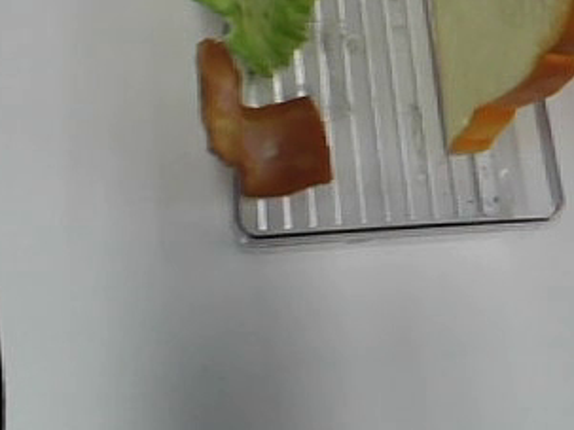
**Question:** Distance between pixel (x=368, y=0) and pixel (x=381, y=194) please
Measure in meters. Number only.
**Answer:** 0.097

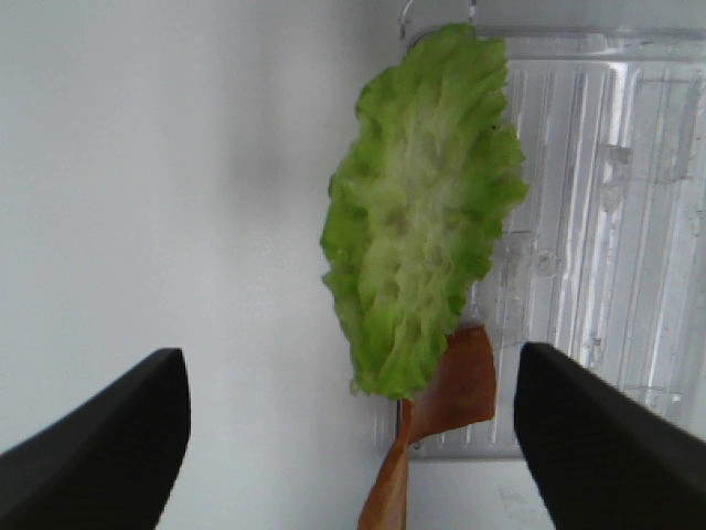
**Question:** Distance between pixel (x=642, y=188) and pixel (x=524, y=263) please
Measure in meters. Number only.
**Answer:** 0.054

